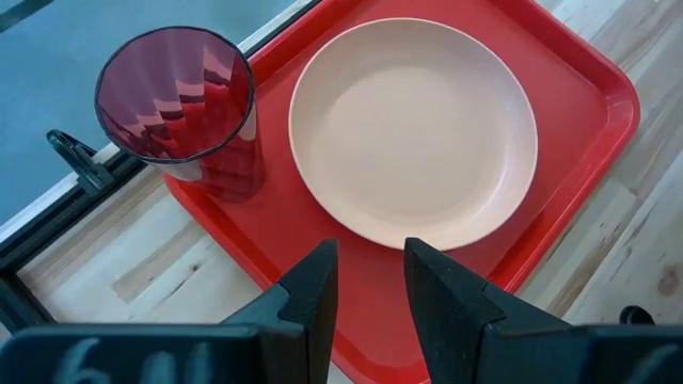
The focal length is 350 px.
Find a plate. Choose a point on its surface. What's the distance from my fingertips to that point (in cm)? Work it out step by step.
Where the fingertips would meet: pixel (375, 255), depth ≈ 11.0 cm
Plate: pixel (415, 132), depth ≈ 37.4 cm
Ahead = object depth - fingertip depth = 37.4 - 11.0 = 26.4 cm
Right of the fingertips ≈ 6.7 cm
Down from the fingertips ≈ -8.6 cm
Total distance = sqrt(ahead^2 + right^2 + down^2) = sqrt(26.4^2 + 6.7^2 + (-8.6)^2) = 28.6 cm
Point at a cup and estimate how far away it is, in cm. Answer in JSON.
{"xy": [183, 101], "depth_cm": 25.8}
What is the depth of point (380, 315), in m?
0.33
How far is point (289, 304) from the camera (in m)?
0.06
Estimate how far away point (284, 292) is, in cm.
6.9
